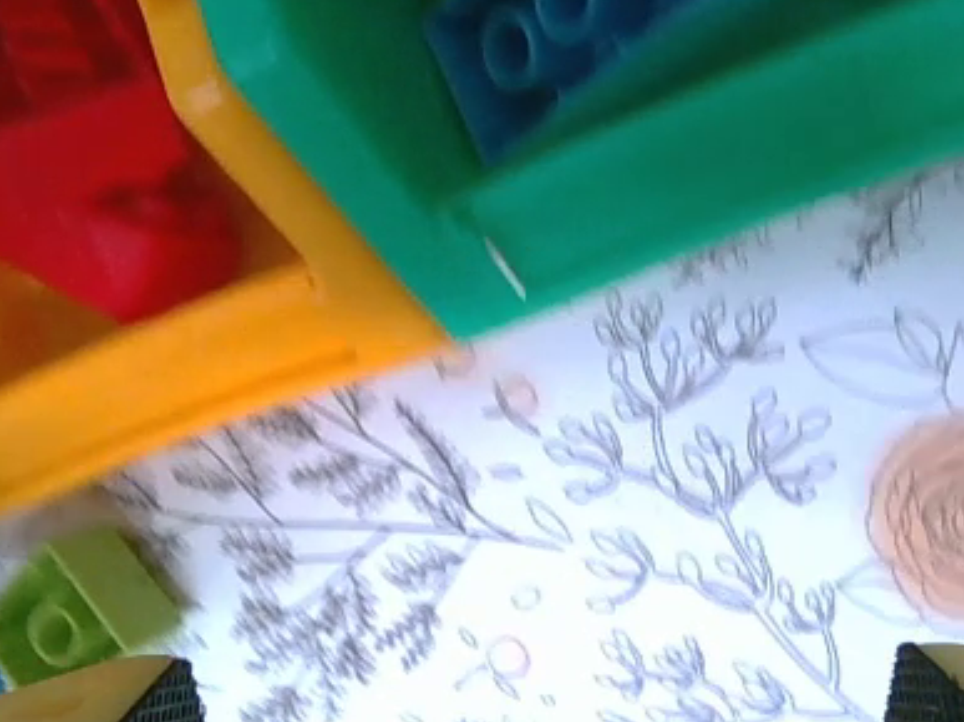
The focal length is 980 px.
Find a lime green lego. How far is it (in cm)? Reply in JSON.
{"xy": [85, 606], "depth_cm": 21.3}
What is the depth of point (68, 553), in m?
0.211
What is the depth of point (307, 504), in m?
0.216
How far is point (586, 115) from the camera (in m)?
0.157
